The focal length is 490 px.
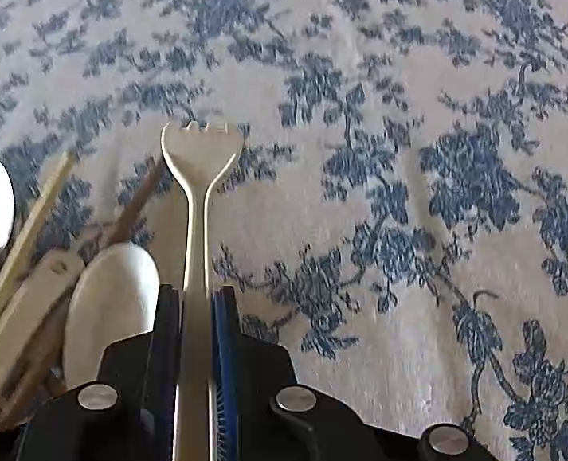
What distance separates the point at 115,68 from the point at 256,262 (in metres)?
0.171

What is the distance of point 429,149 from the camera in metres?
0.231

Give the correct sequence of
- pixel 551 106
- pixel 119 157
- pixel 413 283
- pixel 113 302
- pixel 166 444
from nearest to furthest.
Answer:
pixel 166 444 → pixel 113 302 → pixel 413 283 → pixel 119 157 → pixel 551 106

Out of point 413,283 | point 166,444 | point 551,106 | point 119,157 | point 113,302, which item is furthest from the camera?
point 551,106

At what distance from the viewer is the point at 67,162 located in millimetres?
222

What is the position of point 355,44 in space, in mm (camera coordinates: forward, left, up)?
(291, -48, 114)

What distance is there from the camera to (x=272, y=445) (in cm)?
7.7

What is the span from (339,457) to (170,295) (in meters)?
0.060

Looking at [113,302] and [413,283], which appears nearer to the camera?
[113,302]

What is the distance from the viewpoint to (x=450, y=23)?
12.22 inches

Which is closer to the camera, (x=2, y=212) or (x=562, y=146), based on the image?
(x=2, y=212)

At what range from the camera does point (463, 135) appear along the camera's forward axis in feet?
0.777

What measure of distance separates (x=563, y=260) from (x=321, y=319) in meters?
0.110

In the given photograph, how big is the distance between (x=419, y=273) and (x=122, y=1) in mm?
309

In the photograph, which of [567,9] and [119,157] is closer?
[119,157]

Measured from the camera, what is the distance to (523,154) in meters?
0.228

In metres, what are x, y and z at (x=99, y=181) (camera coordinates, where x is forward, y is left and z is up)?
(0.219, 0.086, 0.022)

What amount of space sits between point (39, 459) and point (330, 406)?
0.049 m

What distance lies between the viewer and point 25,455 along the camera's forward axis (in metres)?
0.061

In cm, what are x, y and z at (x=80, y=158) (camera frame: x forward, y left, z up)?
(22.9, 10.1, 3.5)

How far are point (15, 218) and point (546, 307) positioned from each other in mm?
233

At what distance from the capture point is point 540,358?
16.1cm

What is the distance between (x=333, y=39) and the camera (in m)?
0.295
